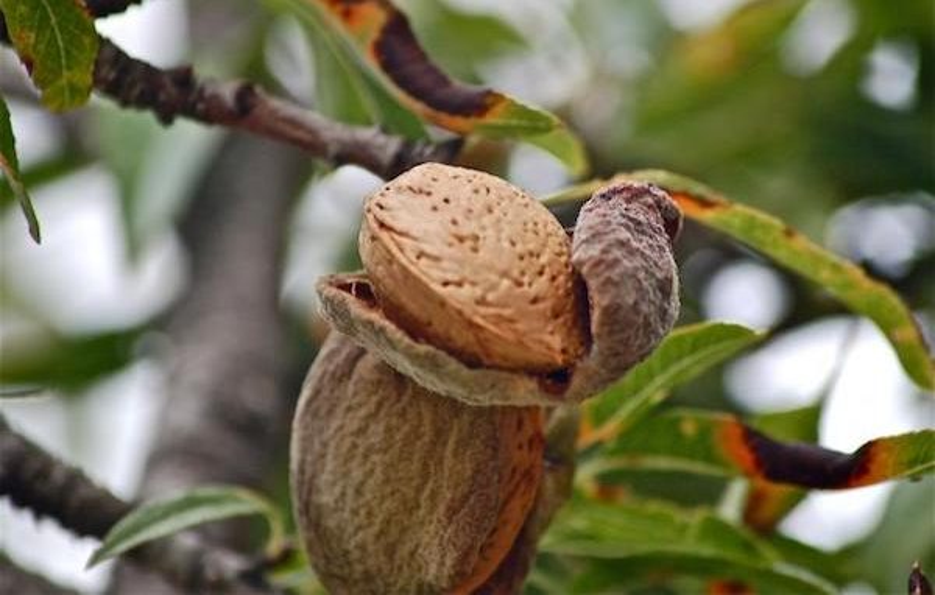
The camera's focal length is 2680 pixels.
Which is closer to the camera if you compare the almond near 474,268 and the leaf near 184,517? The almond
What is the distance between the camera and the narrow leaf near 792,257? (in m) 0.359 meters
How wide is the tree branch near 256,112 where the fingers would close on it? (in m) 0.006 meters
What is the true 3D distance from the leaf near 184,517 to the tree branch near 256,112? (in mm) 57 millimeters
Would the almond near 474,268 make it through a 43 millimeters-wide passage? Yes
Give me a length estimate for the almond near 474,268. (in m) 0.029 meters
